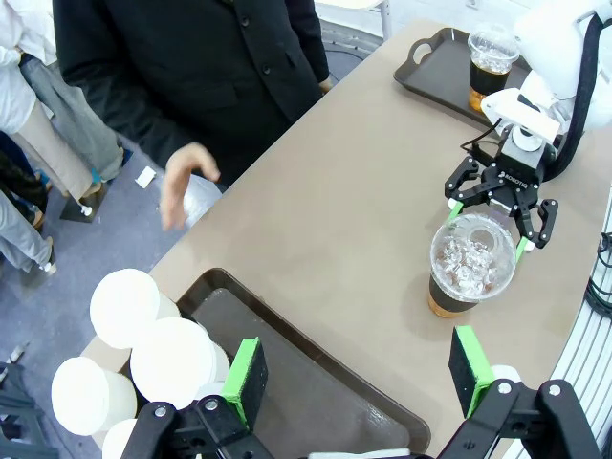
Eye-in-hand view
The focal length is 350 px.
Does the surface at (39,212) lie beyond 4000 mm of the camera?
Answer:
no
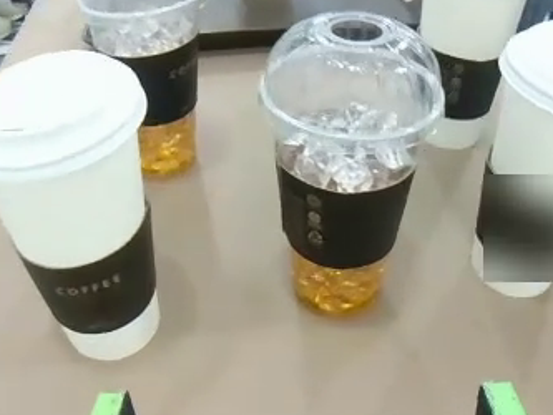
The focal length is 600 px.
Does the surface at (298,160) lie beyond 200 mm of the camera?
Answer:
yes
